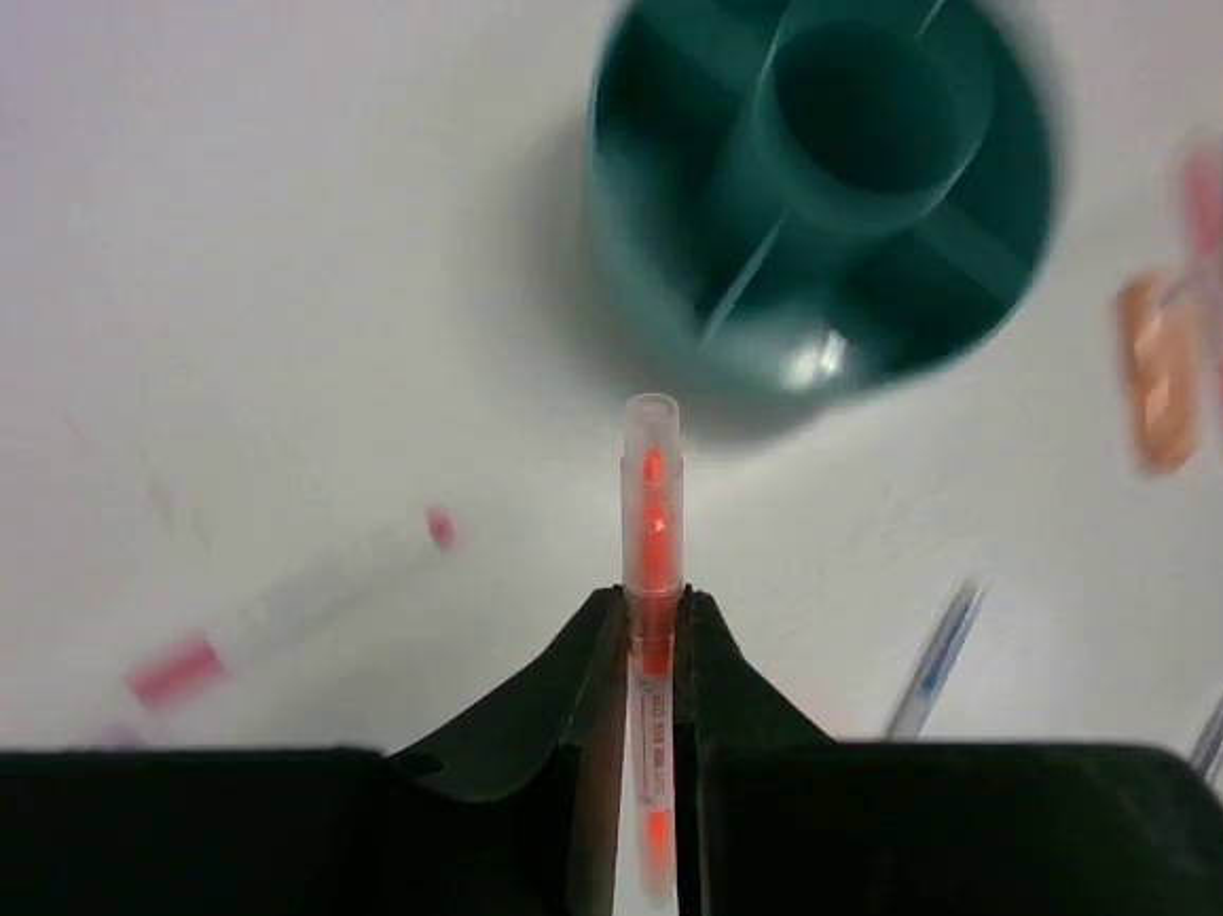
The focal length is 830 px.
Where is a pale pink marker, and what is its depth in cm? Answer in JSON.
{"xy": [350, 572], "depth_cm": 31.1}
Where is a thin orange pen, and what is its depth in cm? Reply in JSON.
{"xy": [656, 601], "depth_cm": 13.5}
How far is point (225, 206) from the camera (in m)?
0.308
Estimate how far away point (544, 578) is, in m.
0.324
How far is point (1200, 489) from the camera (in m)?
0.375
